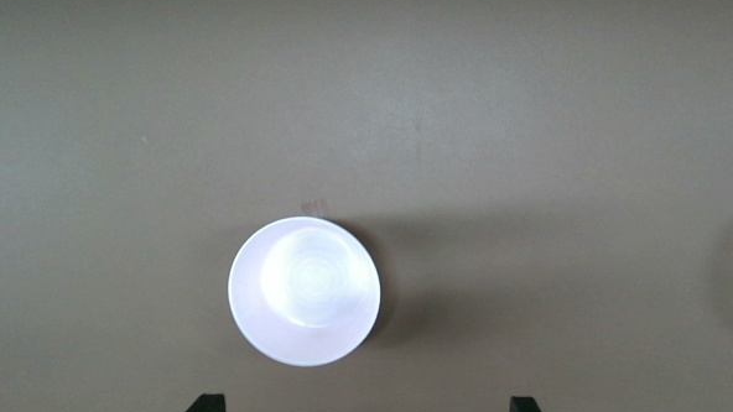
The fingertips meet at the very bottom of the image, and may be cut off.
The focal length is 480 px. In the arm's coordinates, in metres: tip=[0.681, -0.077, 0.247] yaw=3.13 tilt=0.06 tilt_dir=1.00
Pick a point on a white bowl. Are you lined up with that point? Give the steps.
White bowl: at (303, 281)
Spot straight below the gripper: (398, 255)
Gap right in the picture ≈ -0.082 m
Gap up in the picture ≈ -0.021 m
Picture right, in the arm's axes = (cos(yaw), sin(yaw)) = (cos(3.13), sin(3.13)) = (-1.000, 0.012)
Picture up, in the arm's axes = (-sin(yaw), cos(yaw)) = (-0.012, -1.000)
Move = gap right × picture right + gap up × picture up = -0.082 × (-1.000, 0.012) + (-0.021) × (-0.012, -1.000) = (0.082, 0.020) m
Target = tip + move = (0.681, -0.077) + (0.082, 0.020) = (0.763, -0.057) m
Length of the move = √(0.082² + 0.020²) = 0.084 m
Lined up (within 0.02 m)? 0.084 ≥ 0.02, so no
